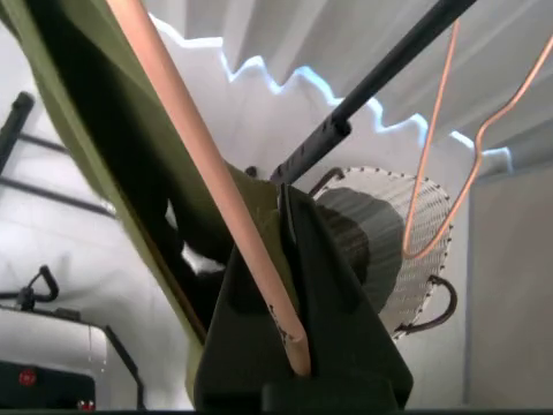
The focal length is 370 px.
Q: How far off is point (418, 88) from whoever took this picture in m?
A: 1.2
Q: Determine whether point (437, 380) is positioned at a distance of less than 3 m from the camera. Answer yes or no.
A: Yes.
Q: Along the viewing direction, how far away is point (38, 166) in m?
A: 1.0
Q: how far behind point (55, 321), depth-wise, is point (543, 135) in m?
A: 0.6
Q: How far does point (297, 69) sit from point (467, 283) in m?
A: 0.9
Q: Would point (467, 283) be more than 3.3 m from the camera in this shot? Answer yes or no.
A: No.
Q: Let me check the distance from point (55, 321) to point (437, 380). (Unit: m)
A: 1.1
Q: Please tell me the depth of point (297, 69) as seen from the camera. (Unit: m)
A: 1.3
